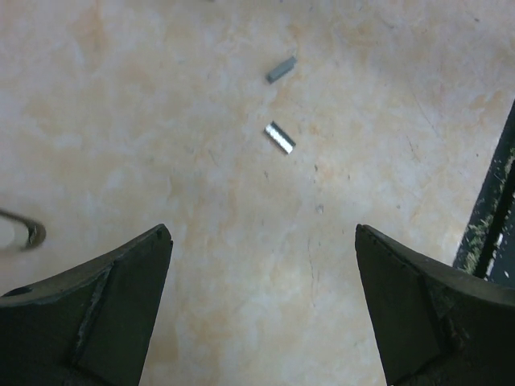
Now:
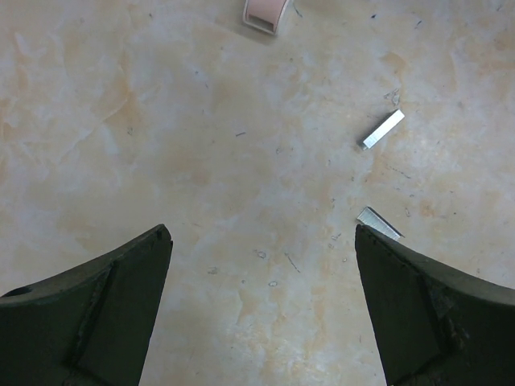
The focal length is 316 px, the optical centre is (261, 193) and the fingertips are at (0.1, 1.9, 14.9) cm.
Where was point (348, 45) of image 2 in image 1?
[263, 15]
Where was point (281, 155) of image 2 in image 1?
[210, 80]
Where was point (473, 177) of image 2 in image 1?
[344, 111]
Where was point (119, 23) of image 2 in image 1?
out of view
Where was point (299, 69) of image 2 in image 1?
[229, 25]
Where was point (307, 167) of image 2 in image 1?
[229, 90]
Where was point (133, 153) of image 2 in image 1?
[97, 65]
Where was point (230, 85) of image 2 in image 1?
[178, 28]
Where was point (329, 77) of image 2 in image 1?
[249, 33]
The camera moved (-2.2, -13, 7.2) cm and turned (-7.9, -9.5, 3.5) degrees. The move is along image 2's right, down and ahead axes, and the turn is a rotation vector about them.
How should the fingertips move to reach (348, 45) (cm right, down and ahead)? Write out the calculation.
Same point in image 1: (263, 15)
Lens distortion: small
Without the rotation = (263, 15) rotated by (7.9, 9.5, -3.5) degrees = (305, -52)
Shift in y = -52 − 45 = -97 px
Pixels from centre = -52 − 193 = -245 px
Depth = (focal length × move down − pixels from centre × move ahead) / shift = (316 × (-13) − (-245) × 7.2) / (-97) = (-4108 − (-1764)) / (-97) = -2344 / (-97) = 24.2 cm
Right of the camera ≈ 6.7 cm
Down from the camera ≈ -11.5 cm
Offset = (right, down, depth) − fingertips = (6.7, -11.5, 24.2) − (0.1, 1.9, 14.9) = (6.6, -13.4, 9.3) cm
Between the fingers? no
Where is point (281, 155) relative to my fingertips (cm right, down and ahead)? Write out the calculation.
Same point in image 1: (210, 80)
Lens distortion: small
Without the rotation = (210, 80) rotated by (7.9, 9.5, -3.5) degrees = (253, 32)
Shift in y = 32 − 155 = -123 px
Pixels from centre = 32 − 193 = -161 px
Depth = (focal length × move down − pixels from centre × move ahead) / shift = (316 × (-13) − (-161) × 7.2) / (-123) = (-4108 − (-1159.2)) / (-123) = -2948.8 / (-123) = 24.0 cm
Right of the camera = (x − centre x) × depth / focal length = (281 − 261) × 24.0 / 316 = 1.5 cm
Down from the camera = (y − centre y) × depth / focal length = (155 − 193) × 24.0 / 316 = -2.9 cm
Offset = (right, down, depth) − fingertips = (1.5, -2.9, 24.0) − (0.1, 1.9, 14.9) = (1.4, -4.8, 9.1) cm
Between the fingers? no
